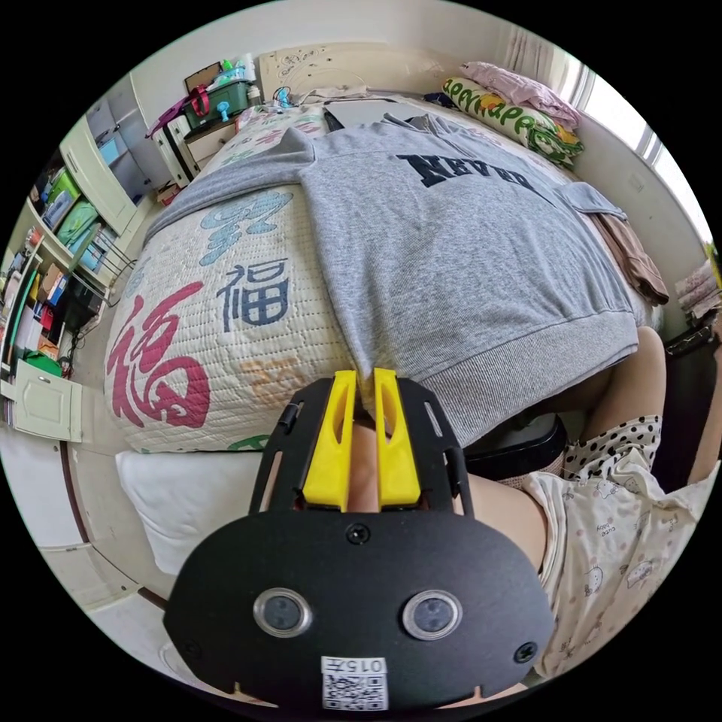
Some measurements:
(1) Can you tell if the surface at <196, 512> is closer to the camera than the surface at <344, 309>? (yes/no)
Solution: no
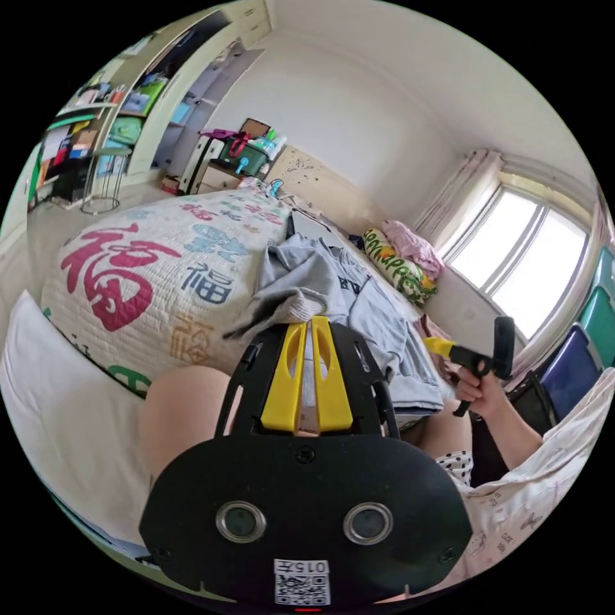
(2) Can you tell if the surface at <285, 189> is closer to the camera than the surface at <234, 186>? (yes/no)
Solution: no
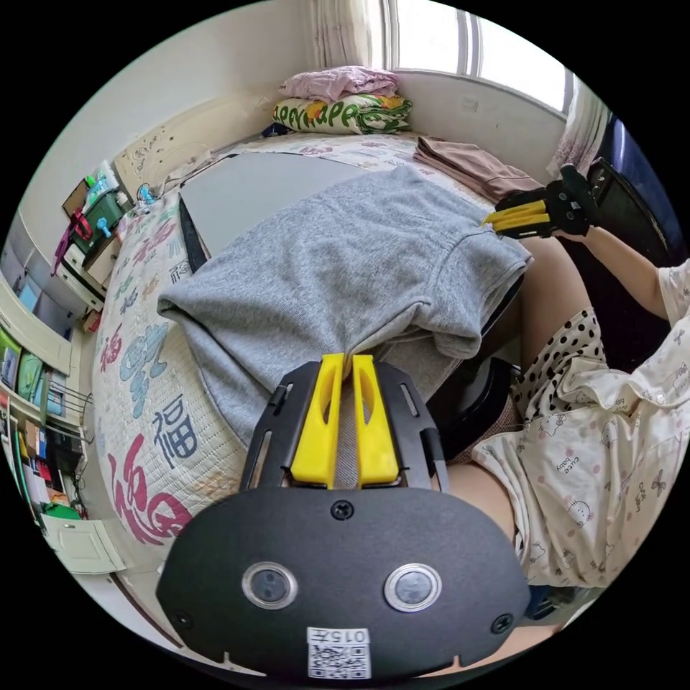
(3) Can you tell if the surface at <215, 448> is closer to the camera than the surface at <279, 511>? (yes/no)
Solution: no
